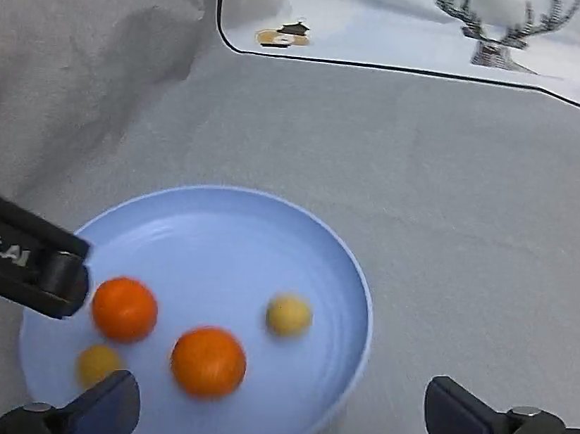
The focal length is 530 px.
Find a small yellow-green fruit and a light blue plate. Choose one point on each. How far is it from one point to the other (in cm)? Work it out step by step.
Small yellow-green fruit: at (289, 314), depth ≈ 29.3 cm
Light blue plate: at (215, 253), depth ≈ 33.4 cm
Offset in the image plane ≈ 5.8 cm
Depth offset = 33.4 − 29.3 = 4.1 cm
Distance = √(offset in the image plane² + depth offset²) = √(5.8² + 4.1²) = 7.1 cm
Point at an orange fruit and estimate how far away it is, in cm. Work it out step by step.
Location: (207, 361)
Opposite edges: (170, 362), (246, 362)
Apparent span = 246 − 170 = 76 px
Real span ≈ 3.9 cm
Distance = focal length × real span / apparent span = 530 × 3.9 / 76 = 27.2 cm
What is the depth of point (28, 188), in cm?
33.1
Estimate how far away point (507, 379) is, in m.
0.280
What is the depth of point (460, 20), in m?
0.551
